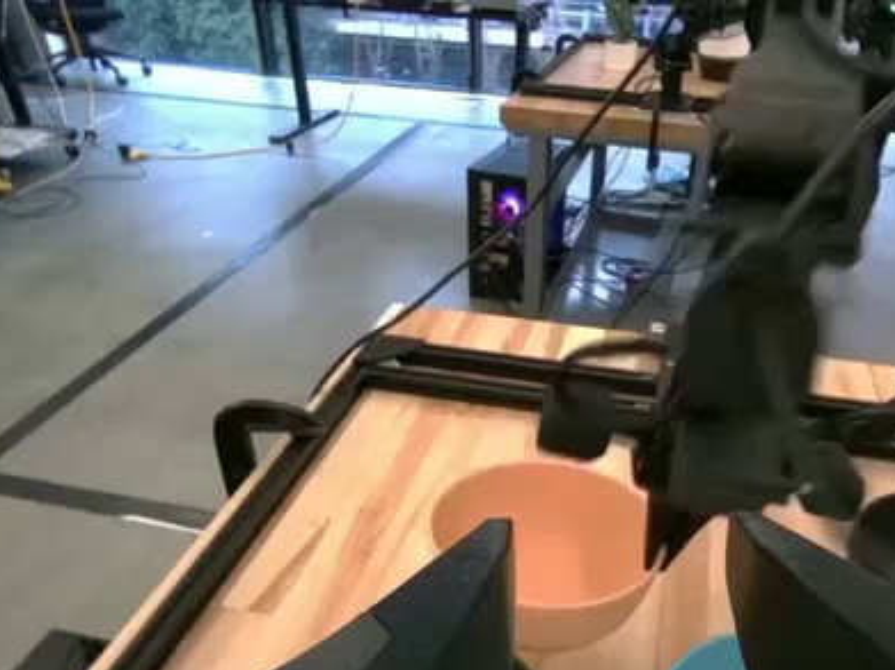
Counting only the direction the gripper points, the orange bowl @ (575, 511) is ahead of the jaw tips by 366 mm.
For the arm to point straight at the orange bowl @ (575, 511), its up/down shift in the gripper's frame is 180 mm down.
